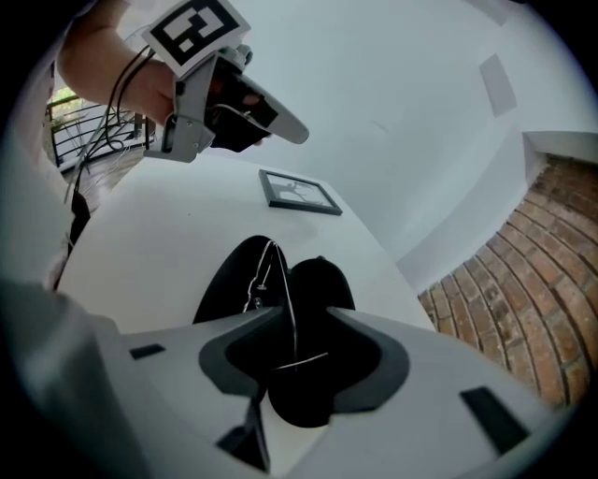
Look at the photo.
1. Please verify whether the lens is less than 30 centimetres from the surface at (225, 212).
yes
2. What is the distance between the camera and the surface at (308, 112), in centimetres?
50.4 centimetres
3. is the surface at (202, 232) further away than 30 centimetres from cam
no
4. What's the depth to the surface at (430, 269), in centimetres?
44.7 centimetres
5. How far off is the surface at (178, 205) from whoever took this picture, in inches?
6.8 inches
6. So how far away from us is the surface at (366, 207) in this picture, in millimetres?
598 millimetres
